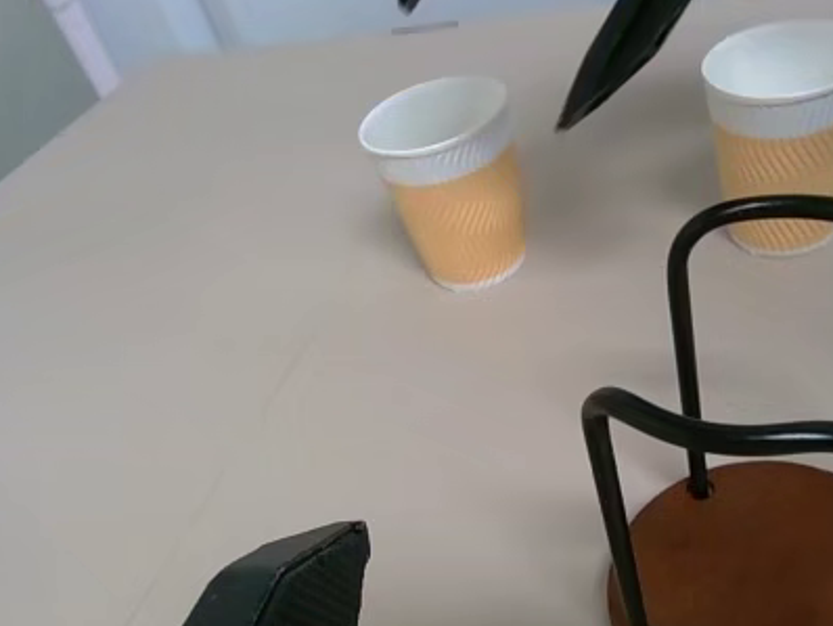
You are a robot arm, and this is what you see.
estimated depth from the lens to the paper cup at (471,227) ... 37.6 cm.
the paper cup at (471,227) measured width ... 5.8 cm.
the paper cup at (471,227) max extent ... 9.9 cm.
